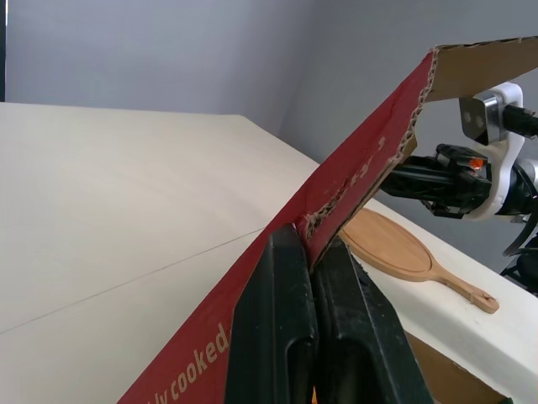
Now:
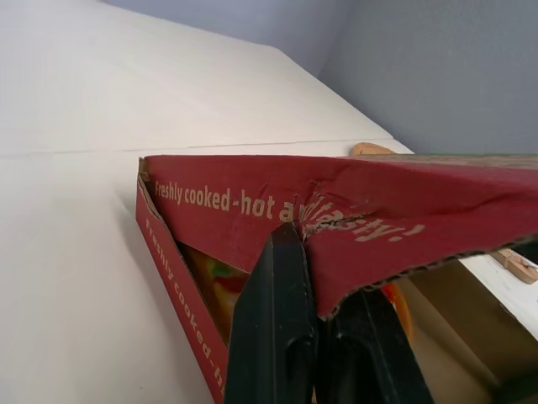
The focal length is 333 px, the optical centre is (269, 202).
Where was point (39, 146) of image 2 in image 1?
[84, 291]
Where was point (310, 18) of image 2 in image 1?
[265, 85]
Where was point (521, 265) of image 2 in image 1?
[483, 298]
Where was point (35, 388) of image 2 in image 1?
out of view
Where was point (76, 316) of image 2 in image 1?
out of view
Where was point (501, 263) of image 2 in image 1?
[468, 300]
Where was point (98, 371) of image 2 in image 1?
out of view
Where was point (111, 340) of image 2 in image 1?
out of view
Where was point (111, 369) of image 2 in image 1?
out of view
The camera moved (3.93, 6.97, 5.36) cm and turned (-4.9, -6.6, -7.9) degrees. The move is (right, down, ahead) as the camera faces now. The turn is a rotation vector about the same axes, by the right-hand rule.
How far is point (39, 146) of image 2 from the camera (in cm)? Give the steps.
In image 1: (84, 291)
Lens distortion: small
Without the rotation = (84, 291) rotated by (4.9, 6.6, 7.9) degrees = (126, 235)
Parallax in y = 235 - 146 = 89 px
Pixels from centre = 235 - 202 = 33 px
Depth = (focal length * move down - pixels from centre * move ahead) / parallax = (333 * 6.97 - 33 * 5.36) / 89 = (2321.01 - 176.88) / 89 = 2144.13 / 89 = 24.1 cm
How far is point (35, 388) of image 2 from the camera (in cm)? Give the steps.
In image 1: out of view, so can't triangulate
Depth by eye ≈ 13.2 cm
